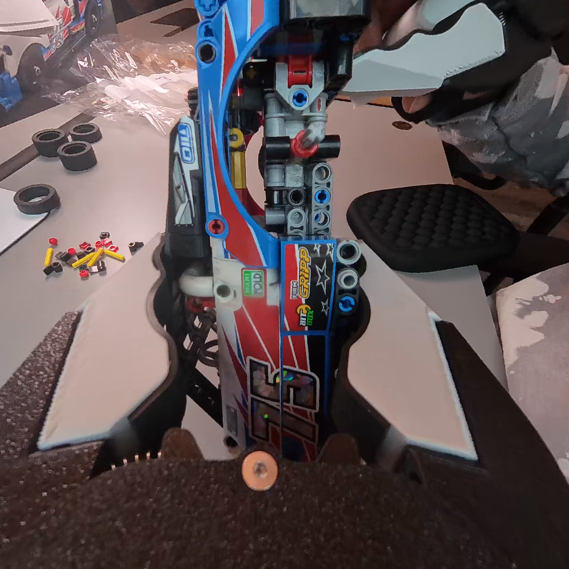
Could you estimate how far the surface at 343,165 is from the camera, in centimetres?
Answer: ~46.3cm
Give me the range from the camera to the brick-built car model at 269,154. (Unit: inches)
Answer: ~3.5in
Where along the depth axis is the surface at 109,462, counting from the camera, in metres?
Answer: ~0.059m
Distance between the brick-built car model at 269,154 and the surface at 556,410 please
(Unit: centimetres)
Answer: ~25.8cm
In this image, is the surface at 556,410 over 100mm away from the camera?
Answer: yes
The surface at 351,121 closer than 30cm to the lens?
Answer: no
